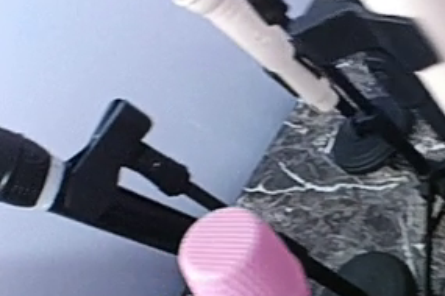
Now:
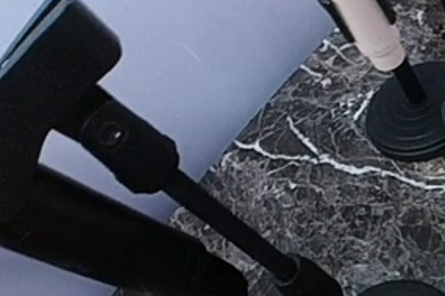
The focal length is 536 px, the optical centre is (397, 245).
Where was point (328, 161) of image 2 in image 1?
[311, 187]
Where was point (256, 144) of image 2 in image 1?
[260, 186]
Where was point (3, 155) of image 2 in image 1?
[102, 178]
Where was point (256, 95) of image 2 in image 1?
[254, 150]
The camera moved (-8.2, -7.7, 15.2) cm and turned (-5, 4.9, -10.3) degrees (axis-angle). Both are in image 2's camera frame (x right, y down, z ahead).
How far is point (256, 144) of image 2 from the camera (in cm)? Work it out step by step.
Same point in image 1: (260, 186)
Lens distortion: too large to triangulate
Estimated depth ≈ 56.4 cm
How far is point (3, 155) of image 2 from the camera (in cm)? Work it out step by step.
Same point in image 1: (102, 178)
Lens distortion: too large to triangulate
Estimated depth ≈ 13.1 cm
